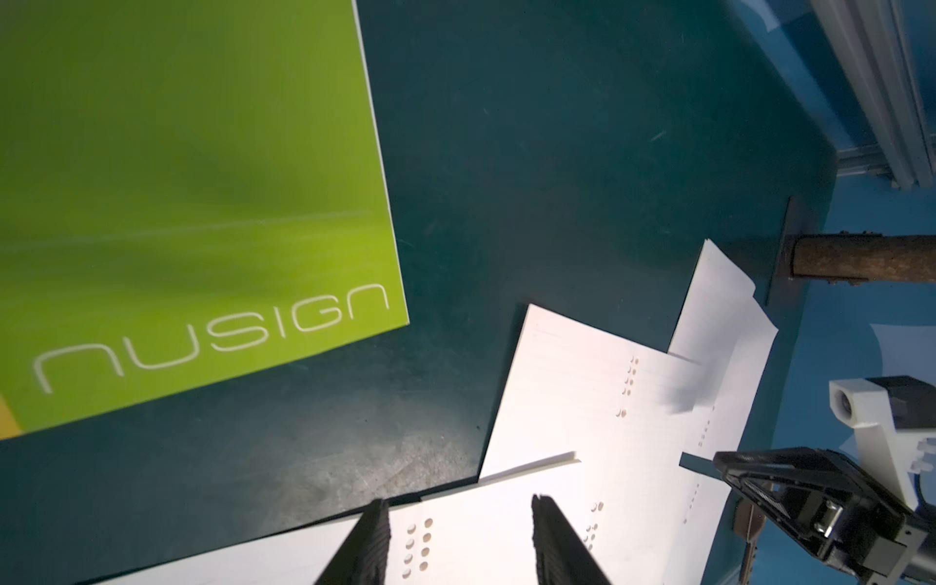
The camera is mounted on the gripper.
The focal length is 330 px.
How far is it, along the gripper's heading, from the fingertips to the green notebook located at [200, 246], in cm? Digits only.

6.4

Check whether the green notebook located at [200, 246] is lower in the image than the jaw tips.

no

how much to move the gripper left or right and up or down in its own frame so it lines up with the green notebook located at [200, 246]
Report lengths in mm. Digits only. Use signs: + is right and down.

-105, -50

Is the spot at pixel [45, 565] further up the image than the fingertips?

no

